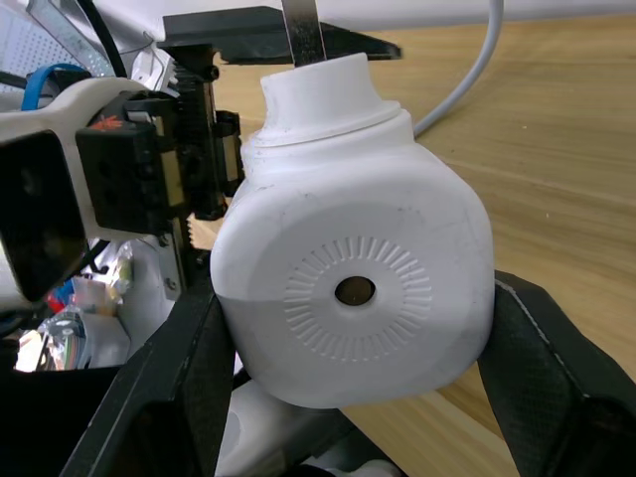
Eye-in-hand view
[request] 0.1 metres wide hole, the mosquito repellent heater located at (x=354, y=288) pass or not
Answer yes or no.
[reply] yes
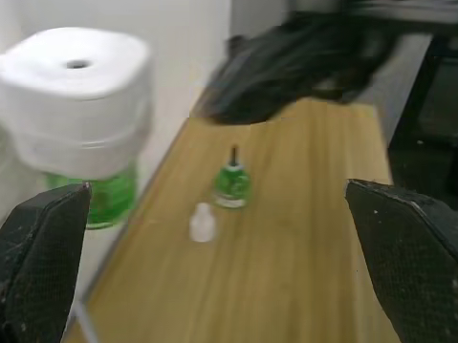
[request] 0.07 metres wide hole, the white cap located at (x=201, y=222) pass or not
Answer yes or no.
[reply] yes
